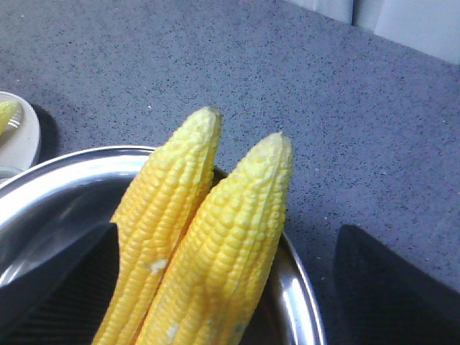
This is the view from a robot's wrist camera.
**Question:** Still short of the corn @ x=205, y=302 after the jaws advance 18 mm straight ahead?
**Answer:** yes

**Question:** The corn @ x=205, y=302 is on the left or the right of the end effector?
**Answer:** Left for the corn @ x=205, y=302.

